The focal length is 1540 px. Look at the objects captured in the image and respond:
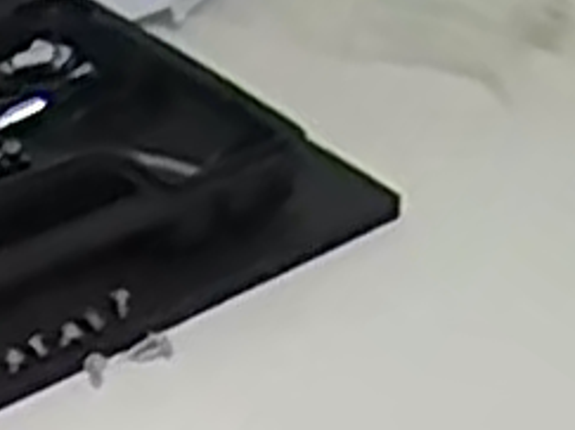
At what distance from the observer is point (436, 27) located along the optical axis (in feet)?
2.182

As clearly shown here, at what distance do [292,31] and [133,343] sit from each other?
0.242 m

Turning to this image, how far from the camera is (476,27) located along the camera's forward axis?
2.168ft

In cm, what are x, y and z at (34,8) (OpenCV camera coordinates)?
(-10.4, -8.5, 62.4)

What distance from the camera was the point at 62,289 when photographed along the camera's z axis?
491 mm

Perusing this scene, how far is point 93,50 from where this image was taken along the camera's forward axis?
1.987 feet

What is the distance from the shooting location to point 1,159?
0.515 metres

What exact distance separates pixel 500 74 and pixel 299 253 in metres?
0.160

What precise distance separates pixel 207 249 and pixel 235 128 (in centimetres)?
4.6

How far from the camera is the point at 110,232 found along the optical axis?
1.650 feet

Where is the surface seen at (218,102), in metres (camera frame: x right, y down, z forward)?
(-0.025, -0.041, 0.554)

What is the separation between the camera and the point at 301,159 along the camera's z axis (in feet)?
1.784

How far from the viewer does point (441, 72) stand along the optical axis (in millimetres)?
656

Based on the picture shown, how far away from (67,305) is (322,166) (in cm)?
11.6

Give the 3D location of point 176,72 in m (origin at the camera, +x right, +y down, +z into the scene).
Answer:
(-0.042, -0.054, 0.575)

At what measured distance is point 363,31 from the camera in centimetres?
67.0

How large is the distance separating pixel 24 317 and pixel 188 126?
108mm

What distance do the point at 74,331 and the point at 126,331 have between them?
20 millimetres
